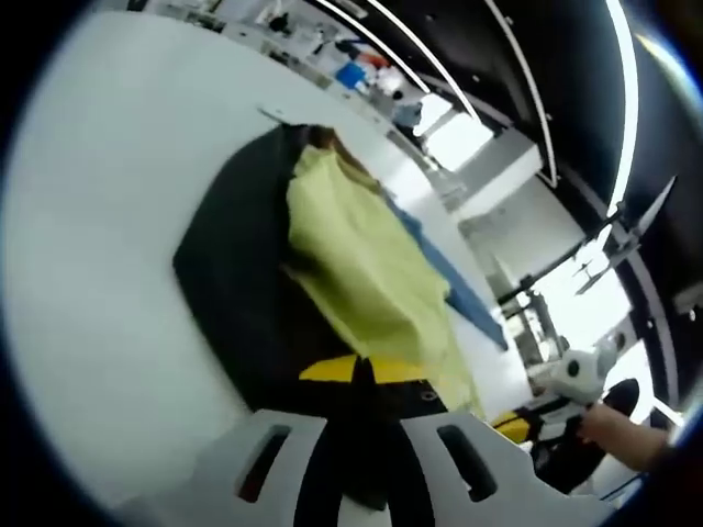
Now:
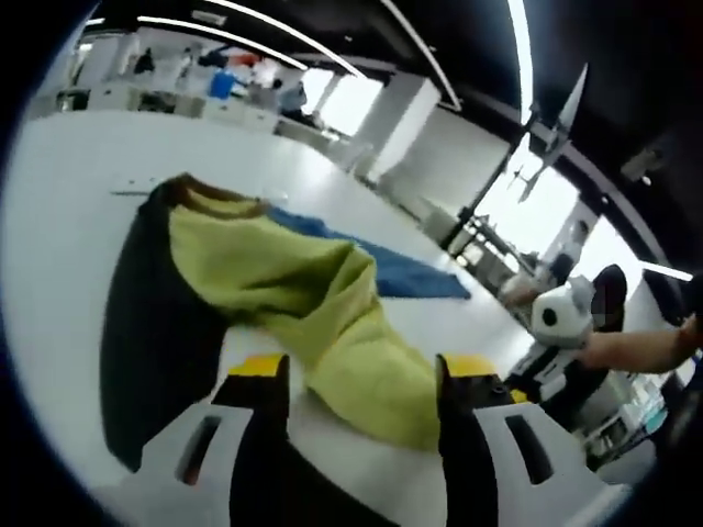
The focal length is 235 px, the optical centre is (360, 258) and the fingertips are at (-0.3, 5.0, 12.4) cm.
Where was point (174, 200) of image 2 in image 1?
[318, 142]
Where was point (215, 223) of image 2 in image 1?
[343, 178]
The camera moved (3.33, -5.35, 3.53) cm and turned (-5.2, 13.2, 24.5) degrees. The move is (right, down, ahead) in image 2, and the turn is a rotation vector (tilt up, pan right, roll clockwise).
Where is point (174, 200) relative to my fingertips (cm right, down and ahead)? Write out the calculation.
Same point in image 1: (318, 142)
Lens distortion: too large to triangulate
Depth ≈ 18.4 cm
Right of the camera ≈ -19.9 cm
Down from the camera ≈ -6.2 cm
Offset = (right, down, depth) − fingertips = (-19.9, -6.2, 18.4) − (-0.3, 5.0, 12.4) = (-19.6, -11.2, 6.0) cm
Between the fingers? no
